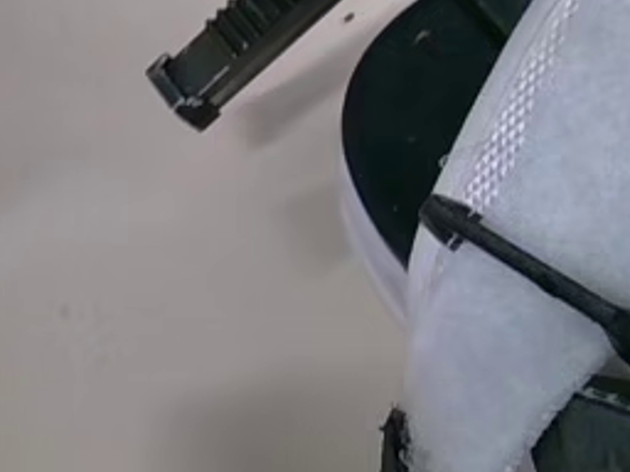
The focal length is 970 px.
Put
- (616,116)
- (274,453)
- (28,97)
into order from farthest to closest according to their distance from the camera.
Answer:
(28,97)
(274,453)
(616,116)

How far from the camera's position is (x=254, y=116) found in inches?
7.53

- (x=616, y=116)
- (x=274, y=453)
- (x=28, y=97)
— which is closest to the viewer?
(x=616, y=116)

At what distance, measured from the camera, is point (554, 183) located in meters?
0.092

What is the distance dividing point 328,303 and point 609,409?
0.250 feet

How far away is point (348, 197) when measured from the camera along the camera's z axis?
0.547 feet

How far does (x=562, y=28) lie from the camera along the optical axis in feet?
0.309

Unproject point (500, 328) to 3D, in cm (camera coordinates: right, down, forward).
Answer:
(1.7, 0.9, 9.5)

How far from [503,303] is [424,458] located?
0.068 ft

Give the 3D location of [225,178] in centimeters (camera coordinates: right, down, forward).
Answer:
(-1.7, -1.1, 18.4)

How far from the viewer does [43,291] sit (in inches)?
7.06

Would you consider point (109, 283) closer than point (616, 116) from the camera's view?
No

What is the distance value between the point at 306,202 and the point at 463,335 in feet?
0.267

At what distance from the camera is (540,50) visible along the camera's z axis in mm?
97

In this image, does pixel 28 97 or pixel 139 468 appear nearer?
pixel 139 468

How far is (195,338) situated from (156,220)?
0.029m

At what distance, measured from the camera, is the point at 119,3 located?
224mm

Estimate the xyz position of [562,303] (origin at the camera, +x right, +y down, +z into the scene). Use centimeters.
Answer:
(2.2, 0.6, 9.1)

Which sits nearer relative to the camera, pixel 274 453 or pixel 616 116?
pixel 616 116

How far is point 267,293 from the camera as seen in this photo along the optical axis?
0.548 ft

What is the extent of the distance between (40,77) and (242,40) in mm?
78

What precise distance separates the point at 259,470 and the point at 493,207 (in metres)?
0.070

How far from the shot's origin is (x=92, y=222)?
186 mm
